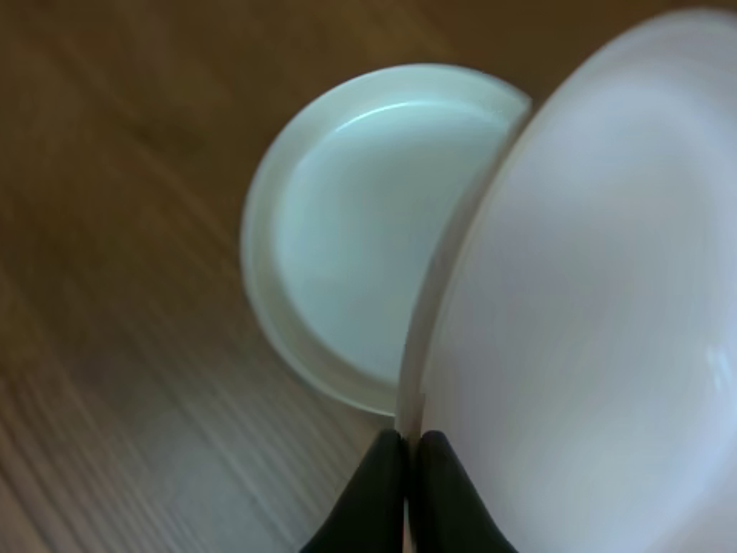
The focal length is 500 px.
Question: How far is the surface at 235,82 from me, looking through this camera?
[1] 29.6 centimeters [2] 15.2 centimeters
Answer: [1]

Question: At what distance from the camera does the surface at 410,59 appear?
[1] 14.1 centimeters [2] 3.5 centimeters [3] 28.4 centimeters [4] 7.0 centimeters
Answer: [3]

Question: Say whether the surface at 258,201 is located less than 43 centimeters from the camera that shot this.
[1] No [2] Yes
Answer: [2]

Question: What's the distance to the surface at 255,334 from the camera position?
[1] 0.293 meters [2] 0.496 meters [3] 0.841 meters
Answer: [1]

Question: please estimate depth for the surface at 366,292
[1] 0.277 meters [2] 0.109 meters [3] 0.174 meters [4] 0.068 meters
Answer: [1]

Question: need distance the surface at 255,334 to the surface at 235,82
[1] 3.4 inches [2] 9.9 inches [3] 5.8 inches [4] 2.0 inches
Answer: [3]

